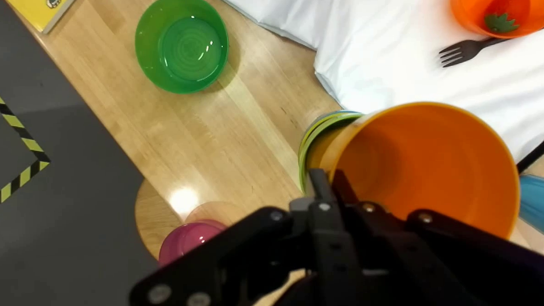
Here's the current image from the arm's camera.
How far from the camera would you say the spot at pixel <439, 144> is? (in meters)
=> It's 0.203 m away.
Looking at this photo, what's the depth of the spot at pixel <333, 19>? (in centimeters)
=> I'd estimate 42.3 cm.
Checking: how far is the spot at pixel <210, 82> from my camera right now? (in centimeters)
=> 42.8 cm, roughly.
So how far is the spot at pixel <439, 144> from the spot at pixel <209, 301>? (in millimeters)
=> Straight line: 171 mm.
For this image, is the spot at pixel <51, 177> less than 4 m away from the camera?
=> yep
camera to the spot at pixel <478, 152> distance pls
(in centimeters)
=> Around 18.3 cm.
